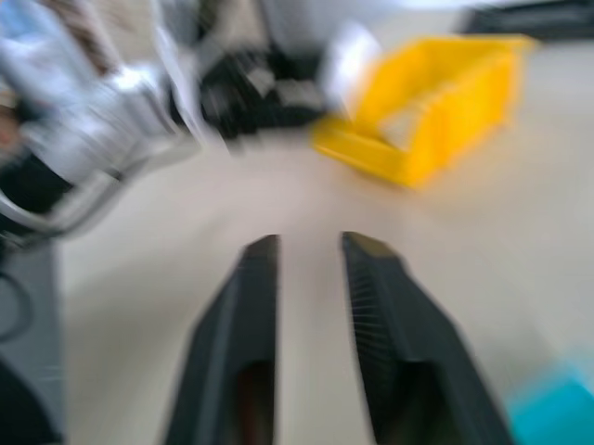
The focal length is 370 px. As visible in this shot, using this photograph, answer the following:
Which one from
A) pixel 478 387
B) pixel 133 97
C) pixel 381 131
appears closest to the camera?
pixel 478 387

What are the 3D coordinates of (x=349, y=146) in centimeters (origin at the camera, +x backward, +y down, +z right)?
(-34.1, -7.2, 5.3)

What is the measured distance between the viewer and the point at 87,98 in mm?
292

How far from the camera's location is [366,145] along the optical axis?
0.33m

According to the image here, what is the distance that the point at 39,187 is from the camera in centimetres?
29.4

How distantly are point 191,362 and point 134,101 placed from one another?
27.5cm

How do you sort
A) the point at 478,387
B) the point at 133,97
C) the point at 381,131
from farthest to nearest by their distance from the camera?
1. the point at 381,131
2. the point at 133,97
3. the point at 478,387

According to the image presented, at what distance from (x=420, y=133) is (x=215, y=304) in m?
0.27

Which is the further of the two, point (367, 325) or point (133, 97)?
point (133, 97)

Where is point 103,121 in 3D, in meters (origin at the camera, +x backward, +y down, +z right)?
(-0.289, -0.081, -0.151)

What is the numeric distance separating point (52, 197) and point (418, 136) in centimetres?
30.5

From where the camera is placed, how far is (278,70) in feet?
0.82

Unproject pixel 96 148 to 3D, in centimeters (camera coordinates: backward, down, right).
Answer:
(-29.5, -6.0, -15.9)

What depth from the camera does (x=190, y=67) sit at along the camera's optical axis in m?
0.25

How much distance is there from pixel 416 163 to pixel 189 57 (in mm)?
195

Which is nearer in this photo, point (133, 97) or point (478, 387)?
point (478, 387)

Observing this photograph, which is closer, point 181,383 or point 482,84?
point 181,383

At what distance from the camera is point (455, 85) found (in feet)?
0.96

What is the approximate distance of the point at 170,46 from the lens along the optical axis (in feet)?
0.79

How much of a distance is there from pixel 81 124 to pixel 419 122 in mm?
268

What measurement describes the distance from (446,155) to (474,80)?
66 mm

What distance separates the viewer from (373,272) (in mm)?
72

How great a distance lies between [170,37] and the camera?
0.24 m
